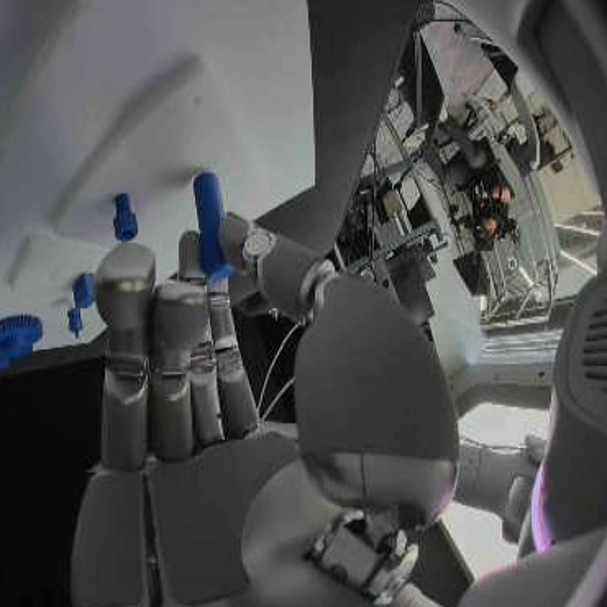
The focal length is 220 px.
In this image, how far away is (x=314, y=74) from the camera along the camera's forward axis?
0.104m

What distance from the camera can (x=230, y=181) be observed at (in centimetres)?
14.7

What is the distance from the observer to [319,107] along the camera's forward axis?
0.131 m

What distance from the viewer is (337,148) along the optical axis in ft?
0.610

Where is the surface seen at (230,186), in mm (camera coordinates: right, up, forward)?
(-54, 73, 152)

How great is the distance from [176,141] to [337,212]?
0.295 metres

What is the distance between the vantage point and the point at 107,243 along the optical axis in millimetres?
112

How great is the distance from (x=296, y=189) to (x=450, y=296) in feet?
12.425

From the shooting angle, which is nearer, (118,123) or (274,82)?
(118,123)

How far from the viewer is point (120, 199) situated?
0.087 meters

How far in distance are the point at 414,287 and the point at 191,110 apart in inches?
52.98

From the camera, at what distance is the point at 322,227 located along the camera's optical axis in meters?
0.387

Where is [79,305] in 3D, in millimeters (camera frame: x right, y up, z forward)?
(-171, -1, 111)

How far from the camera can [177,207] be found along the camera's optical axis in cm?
13.5

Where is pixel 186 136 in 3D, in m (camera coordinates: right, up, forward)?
(-0.057, 0.070, 0.089)

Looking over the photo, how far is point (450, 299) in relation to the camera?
3.176 meters

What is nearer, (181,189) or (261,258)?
(261,258)

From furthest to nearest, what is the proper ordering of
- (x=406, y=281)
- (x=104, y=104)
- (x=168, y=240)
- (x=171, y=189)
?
(x=406, y=281)
(x=168, y=240)
(x=171, y=189)
(x=104, y=104)

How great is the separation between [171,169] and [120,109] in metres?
0.045

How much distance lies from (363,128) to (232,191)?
125mm

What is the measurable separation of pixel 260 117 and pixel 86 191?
0.103 m

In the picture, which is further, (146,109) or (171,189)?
(171,189)

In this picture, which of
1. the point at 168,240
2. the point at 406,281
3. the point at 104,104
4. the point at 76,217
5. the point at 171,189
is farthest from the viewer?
the point at 406,281
